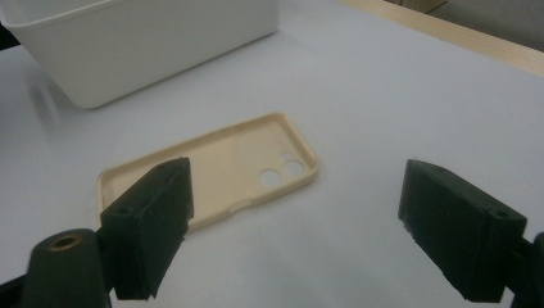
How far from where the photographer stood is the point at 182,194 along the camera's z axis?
9.0cm

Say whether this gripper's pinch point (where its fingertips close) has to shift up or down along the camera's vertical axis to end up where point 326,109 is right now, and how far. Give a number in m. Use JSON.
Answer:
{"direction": "up", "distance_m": 0.048}

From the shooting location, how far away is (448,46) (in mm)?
308

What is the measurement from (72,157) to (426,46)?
37.8cm

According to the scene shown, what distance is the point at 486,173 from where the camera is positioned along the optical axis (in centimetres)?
20.4

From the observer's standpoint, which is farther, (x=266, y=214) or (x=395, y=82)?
(x=395, y=82)

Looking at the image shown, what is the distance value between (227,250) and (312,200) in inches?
2.70

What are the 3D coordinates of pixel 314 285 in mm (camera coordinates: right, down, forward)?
(26, 79, 167)

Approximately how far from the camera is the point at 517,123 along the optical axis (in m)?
0.23

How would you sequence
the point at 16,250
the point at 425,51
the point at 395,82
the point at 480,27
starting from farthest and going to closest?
the point at 480,27 > the point at 425,51 > the point at 395,82 > the point at 16,250

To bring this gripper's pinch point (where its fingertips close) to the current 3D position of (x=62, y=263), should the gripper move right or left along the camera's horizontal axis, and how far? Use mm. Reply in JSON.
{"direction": "left", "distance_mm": 51}

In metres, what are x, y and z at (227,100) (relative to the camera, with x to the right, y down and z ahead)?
(-0.044, -0.053, 0.281)

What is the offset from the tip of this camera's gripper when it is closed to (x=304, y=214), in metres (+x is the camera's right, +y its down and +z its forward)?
(0.014, 0.037, 0.084)

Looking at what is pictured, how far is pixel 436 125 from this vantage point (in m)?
0.24

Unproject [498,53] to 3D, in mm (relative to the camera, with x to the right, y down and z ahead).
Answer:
(263, -116, 321)

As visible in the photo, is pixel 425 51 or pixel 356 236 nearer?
pixel 356 236

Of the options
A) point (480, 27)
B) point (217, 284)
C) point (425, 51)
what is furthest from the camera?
point (480, 27)

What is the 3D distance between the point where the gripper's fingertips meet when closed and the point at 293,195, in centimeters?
9.8

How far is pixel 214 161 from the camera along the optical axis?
9.14 inches

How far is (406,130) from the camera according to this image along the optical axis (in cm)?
23.8

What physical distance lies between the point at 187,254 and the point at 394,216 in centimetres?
14.2

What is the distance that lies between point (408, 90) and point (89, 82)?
307 millimetres

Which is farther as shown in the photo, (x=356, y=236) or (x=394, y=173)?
(x=394, y=173)

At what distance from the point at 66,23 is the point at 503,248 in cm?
30.7

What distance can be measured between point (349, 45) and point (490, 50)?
166 mm

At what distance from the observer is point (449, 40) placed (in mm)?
344

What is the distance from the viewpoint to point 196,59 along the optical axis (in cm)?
31.6
